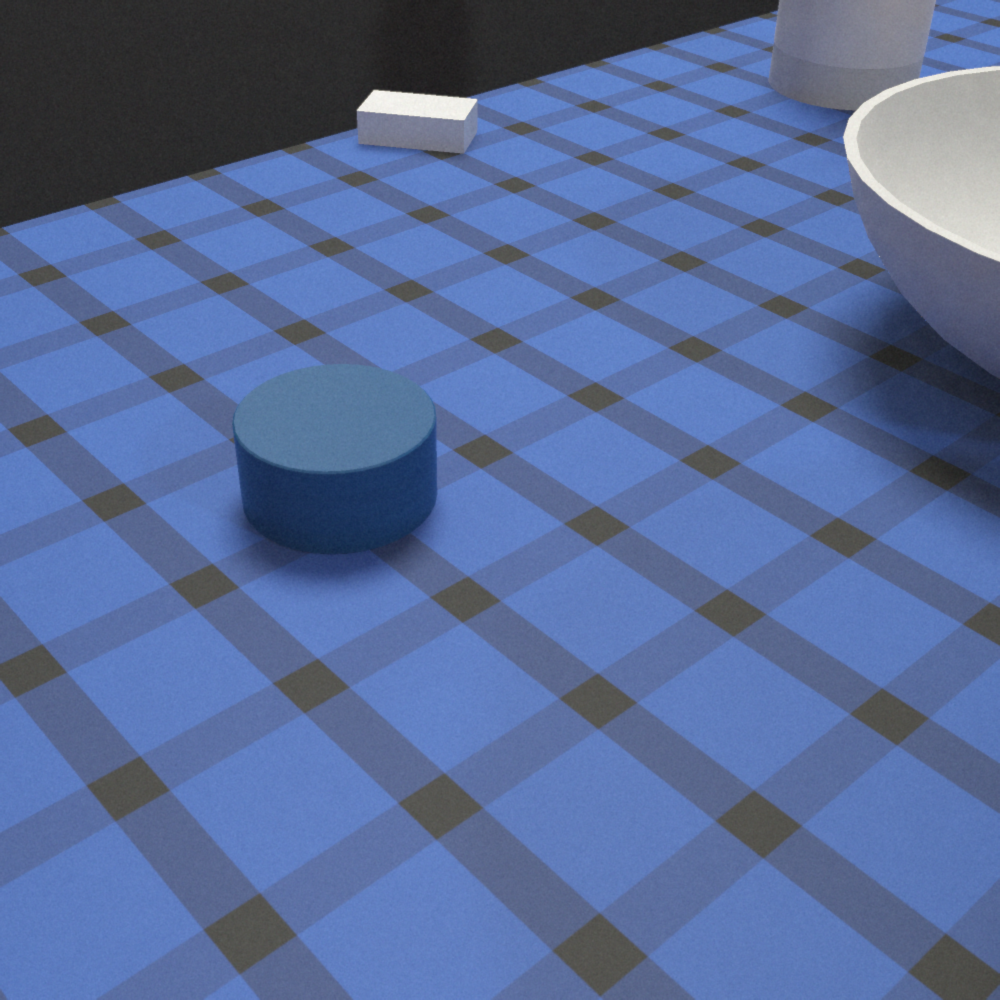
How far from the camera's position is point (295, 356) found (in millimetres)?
317

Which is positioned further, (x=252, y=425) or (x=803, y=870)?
(x=252, y=425)

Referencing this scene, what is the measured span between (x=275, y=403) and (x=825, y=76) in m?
0.292

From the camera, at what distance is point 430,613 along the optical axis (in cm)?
24.0

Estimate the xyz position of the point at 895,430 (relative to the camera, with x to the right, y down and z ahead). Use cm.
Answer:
(9.1, -1.6, 29.4)

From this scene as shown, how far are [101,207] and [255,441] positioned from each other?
0.566 ft

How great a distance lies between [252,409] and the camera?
259 millimetres

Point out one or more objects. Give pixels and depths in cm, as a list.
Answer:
- cylinder (336, 458): 24.6 cm

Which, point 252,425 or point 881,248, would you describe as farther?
point 881,248

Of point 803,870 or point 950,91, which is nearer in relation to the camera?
point 803,870

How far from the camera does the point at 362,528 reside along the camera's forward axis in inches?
9.89

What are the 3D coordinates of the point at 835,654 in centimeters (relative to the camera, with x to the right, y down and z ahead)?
(6.1, 2.8, 23.3)

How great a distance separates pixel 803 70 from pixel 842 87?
0.62 inches

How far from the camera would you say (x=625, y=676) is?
0.228 m

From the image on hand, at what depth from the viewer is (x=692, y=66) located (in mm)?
505

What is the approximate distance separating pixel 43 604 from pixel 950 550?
0.178 metres

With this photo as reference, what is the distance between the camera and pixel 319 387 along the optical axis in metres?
0.266

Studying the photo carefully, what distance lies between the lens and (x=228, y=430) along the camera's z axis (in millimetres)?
289
